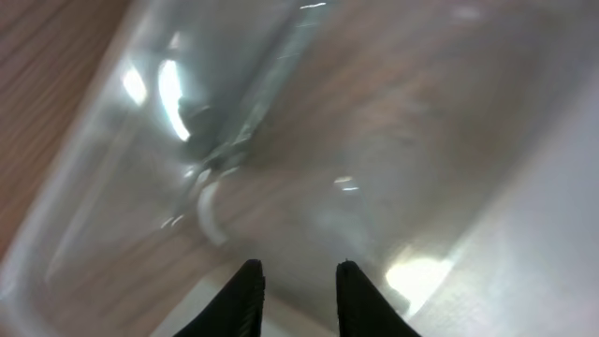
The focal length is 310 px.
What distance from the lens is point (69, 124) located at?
203 mm

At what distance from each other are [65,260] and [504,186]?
0.294 metres

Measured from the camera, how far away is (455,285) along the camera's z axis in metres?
0.188

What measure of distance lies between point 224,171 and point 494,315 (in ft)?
0.633

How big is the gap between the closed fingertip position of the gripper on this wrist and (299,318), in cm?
12.2

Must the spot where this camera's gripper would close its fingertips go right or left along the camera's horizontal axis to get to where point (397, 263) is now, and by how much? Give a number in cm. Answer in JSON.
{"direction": "right", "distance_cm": 6.1}

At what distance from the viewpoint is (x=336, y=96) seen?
185 mm

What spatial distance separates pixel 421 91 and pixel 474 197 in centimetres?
7.2

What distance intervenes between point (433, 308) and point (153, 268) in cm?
18.6

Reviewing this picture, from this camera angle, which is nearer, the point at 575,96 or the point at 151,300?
the point at 575,96

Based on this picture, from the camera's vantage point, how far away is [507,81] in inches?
6.94

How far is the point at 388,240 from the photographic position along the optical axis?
0.190m

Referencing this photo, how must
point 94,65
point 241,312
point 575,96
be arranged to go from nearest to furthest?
point 241,312, point 575,96, point 94,65

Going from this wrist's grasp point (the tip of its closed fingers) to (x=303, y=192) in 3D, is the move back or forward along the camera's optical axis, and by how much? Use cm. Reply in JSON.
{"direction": "forward", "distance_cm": 9.7}

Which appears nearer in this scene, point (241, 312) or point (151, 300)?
point (241, 312)

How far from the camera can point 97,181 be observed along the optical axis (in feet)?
0.669

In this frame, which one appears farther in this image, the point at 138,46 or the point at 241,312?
the point at 138,46

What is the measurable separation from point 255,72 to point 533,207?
0.188 metres

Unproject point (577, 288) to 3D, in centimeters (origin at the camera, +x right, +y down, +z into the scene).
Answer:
(16.7, 7.3, 18.2)

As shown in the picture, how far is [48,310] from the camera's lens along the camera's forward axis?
0.215 m

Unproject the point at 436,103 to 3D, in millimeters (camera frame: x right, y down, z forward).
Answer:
(81, -39, 181)

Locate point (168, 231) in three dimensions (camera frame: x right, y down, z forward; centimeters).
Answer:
(-8.8, 4.2, 20.2)

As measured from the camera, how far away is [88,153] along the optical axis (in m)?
0.203

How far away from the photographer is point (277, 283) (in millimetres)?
198

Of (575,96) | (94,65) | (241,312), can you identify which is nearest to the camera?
(241,312)

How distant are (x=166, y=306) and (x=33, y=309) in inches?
3.95

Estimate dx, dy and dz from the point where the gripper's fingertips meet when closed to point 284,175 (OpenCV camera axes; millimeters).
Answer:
(-9, -29, 97)
